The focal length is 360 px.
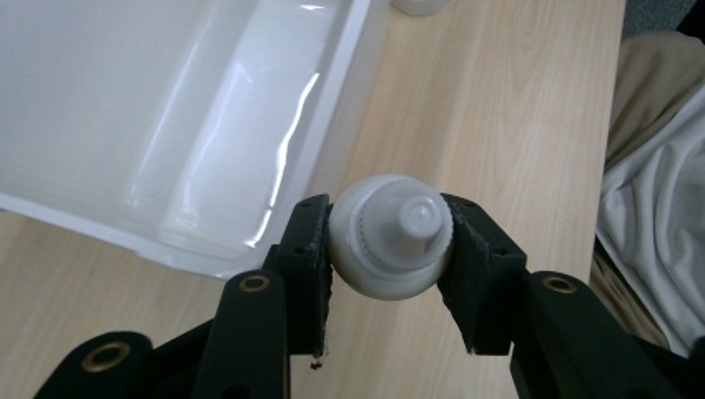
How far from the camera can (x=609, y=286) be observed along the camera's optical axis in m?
0.314

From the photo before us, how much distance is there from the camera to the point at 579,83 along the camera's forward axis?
0.911 feet

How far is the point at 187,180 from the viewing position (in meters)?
0.280

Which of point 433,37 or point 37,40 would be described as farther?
point 433,37

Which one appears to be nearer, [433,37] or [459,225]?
[459,225]

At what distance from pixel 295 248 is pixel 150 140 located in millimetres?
266

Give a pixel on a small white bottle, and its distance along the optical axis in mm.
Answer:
[391, 235], 78 mm

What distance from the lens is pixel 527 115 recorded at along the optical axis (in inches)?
10.81

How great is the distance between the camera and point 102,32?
234mm

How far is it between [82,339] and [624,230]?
44.7cm

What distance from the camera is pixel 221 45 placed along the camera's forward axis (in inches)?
12.03

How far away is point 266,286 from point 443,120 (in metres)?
0.239

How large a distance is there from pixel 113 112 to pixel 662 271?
17.49 inches

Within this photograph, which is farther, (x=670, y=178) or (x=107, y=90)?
(x=670, y=178)

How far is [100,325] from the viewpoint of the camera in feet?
0.850

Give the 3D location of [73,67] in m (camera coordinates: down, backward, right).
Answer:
(-0.082, -0.222, -0.173)

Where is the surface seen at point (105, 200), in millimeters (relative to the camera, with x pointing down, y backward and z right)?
(0, -265, -183)

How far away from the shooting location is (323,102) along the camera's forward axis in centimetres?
14.5
